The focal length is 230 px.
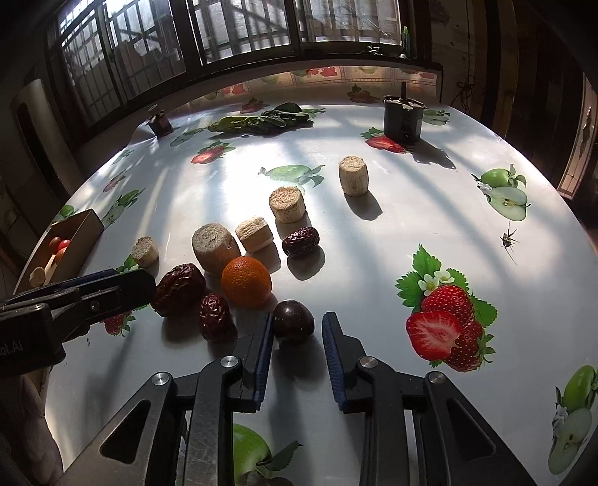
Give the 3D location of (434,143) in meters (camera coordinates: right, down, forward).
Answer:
(0.204, -0.169, 0.262)

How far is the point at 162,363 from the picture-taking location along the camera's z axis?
0.124m

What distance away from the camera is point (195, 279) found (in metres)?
0.141

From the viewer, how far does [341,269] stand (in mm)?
153

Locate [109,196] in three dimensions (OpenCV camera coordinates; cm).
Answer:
(-35.1, -11.7, 31.7)

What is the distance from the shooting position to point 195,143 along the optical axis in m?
0.366

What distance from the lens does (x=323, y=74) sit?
41.7 centimetres

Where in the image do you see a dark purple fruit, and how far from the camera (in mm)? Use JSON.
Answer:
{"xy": [293, 322], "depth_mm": 110}

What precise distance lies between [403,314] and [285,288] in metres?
0.077

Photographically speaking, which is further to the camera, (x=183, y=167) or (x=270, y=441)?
(x=183, y=167)

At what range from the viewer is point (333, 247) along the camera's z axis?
0.166m

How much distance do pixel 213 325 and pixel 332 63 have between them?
3.969 feet

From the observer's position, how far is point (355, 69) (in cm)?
38.9

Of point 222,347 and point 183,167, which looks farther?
point 183,167

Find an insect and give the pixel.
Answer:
(508, 237)

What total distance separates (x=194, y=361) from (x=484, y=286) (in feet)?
0.673

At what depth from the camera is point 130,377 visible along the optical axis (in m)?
0.116

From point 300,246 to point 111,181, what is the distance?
49.8cm

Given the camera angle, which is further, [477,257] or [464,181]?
[464,181]
